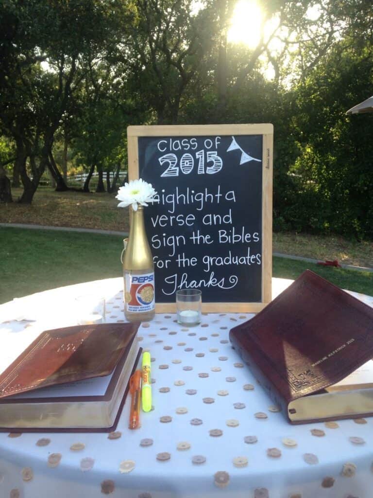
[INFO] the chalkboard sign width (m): 0.26
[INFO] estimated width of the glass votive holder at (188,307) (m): 0.05
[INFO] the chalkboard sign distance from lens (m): 1.42
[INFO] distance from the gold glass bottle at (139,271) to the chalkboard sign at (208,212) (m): 0.22
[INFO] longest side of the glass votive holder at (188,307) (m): 0.07
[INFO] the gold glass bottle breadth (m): 0.06
